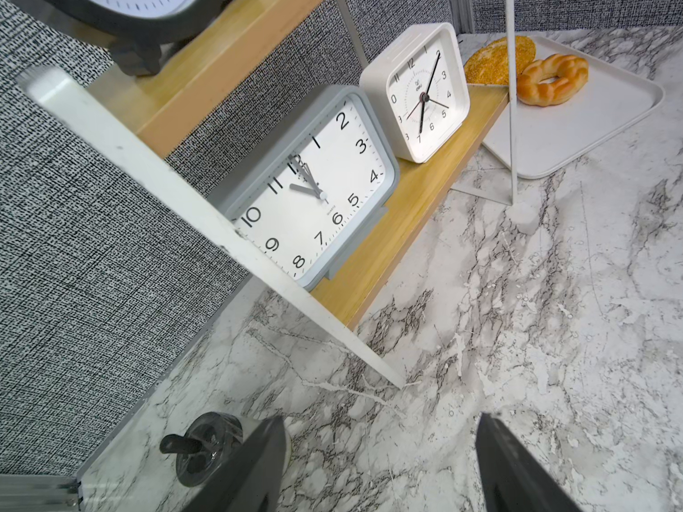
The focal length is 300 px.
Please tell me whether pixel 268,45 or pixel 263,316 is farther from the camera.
pixel 263,316

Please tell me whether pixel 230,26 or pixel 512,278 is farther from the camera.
pixel 512,278

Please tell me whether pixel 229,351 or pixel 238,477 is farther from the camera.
pixel 229,351

